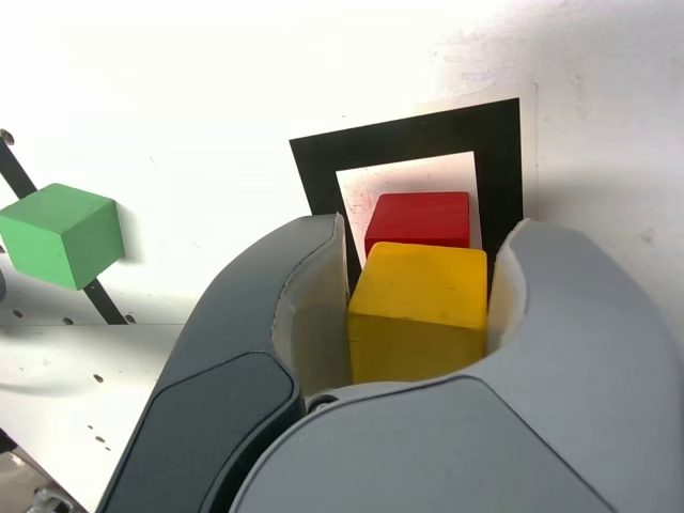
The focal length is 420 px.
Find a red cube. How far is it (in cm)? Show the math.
Pixel: (419, 217)
Edge pixels: (369, 226), (469, 216)
Size in pixels = sqrt((469 - 369)^2 + (226 - 216)^2) = 100 px
True size ≈ 4.0 cm
Distance = focal length * true size / size in pixels = 420 * 4.0 / 100 = 16.8 cm
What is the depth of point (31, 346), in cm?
35.9
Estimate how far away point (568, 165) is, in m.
0.17
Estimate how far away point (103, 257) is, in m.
0.24
